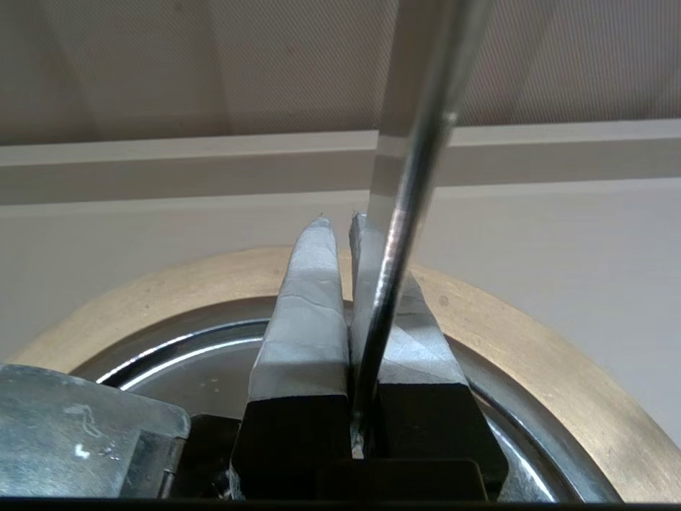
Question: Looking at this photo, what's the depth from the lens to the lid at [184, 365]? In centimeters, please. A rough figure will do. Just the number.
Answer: 19

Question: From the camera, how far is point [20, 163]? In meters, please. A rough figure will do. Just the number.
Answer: 0.23

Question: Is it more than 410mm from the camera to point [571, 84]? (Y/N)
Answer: N

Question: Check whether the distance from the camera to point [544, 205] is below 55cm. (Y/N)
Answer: Y

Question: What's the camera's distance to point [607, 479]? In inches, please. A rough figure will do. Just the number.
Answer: 7

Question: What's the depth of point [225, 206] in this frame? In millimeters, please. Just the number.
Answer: 256

